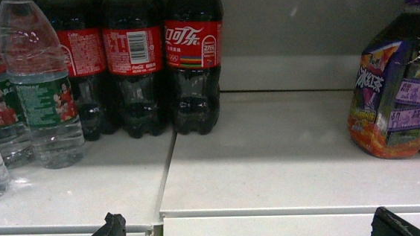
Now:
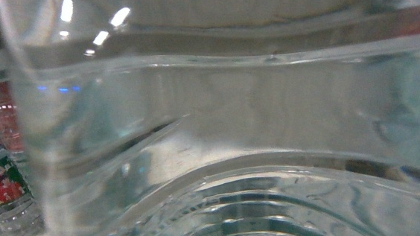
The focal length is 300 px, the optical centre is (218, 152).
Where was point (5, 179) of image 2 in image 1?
[3, 103]
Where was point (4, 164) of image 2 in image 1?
[4, 88]
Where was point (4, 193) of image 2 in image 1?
[0, 117]
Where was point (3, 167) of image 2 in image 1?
[3, 90]
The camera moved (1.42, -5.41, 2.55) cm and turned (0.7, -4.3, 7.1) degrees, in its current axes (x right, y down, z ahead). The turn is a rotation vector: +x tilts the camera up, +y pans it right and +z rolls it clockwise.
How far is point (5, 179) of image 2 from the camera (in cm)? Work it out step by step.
Same point in image 1: (3, 103)
Lens distortion: small
With the camera's turn undone = (3, 103) rotated by (-0.7, 4.3, -7.1) degrees = (32, 133)
Shift in y = 133 − 179 = -46 px
Pixels from centre = 133 − 152 = -19 px
Depth = (focal length × move down − pixels from centre × move ahead) ÷ shift = (300 × (-5.41) − (-19) × 2.55) ÷ (-46) = (-1623 − (-48.45)) ÷ (-46) = -1574.55 ÷ (-46) = 34.2 cm
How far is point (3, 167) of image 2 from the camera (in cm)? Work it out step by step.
Same point in image 1: (3, 90)
Lens distortion: small
With the camera's turn undone = (3, 90) rotated by (-0.7, 4.3, -7.1) degrees = (30, 121)
Shift in y = 121 − 167 = -46 px
Pixels from centre = 121 − 152 = -31 px
Depth = (focal length × move down − pixels from centre × move ahead) ÷ shift = (300 × (-5.41) − (-31) × 2.55) ÷ (-46) = (-1623 − (-79.05)) ÷ (-46) = -1543.95 ÷ (-46) = 33.6 cm
